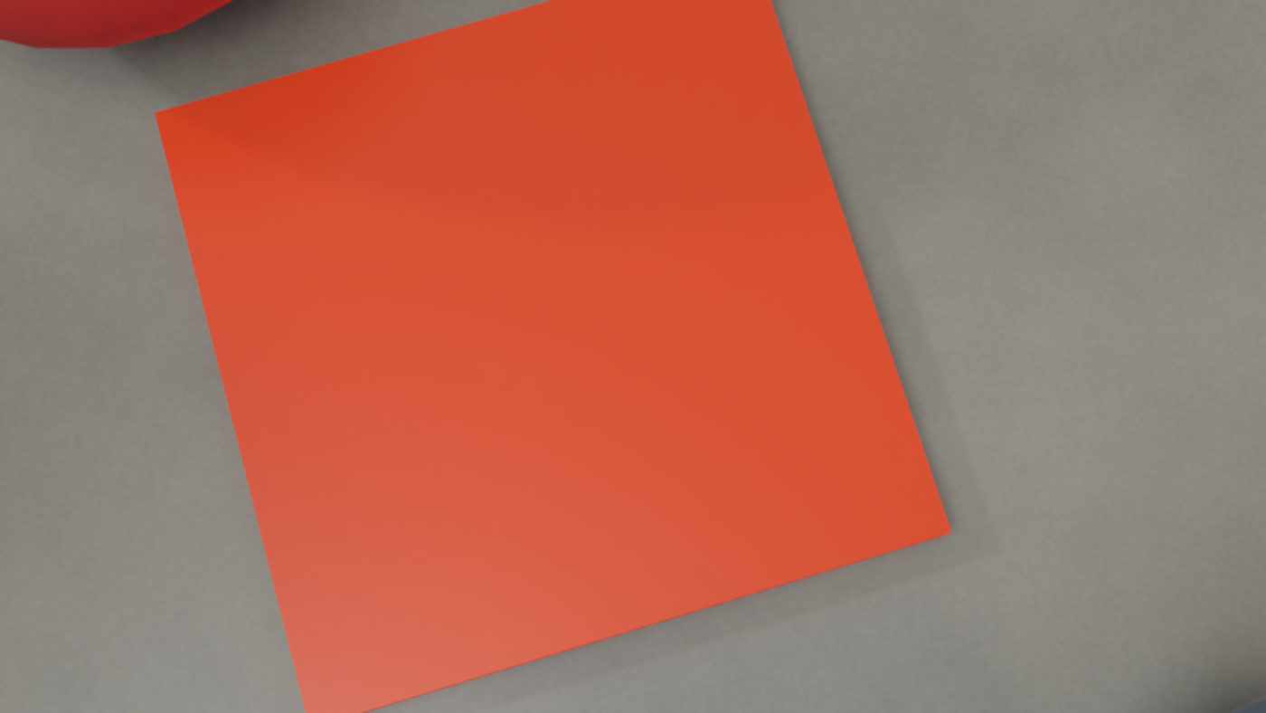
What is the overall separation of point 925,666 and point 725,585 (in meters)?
0.029

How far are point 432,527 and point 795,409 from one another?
50 mm

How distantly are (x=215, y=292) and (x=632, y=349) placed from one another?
5.7 centimetres

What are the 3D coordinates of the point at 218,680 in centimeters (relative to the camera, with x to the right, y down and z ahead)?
(-5.5, 4.3, 20.5)

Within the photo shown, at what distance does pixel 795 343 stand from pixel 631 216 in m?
0.028

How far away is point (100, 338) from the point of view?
0.214 meters

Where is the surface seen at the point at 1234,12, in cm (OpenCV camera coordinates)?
(8.6, -4.9, 22.2)

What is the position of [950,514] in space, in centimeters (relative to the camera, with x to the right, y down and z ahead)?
(4.3, 2.1, 20.8)

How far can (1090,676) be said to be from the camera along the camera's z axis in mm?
204

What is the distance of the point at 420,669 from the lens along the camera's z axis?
0.657 feet

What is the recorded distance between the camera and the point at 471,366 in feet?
0.683

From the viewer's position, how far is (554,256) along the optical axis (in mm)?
211

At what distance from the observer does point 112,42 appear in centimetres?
19.8

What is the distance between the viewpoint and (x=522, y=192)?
21.3 cm

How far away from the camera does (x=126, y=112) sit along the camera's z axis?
0.723 ft

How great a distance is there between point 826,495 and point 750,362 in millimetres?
20

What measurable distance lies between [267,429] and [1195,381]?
4.96 inches

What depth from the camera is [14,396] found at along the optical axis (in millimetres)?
212
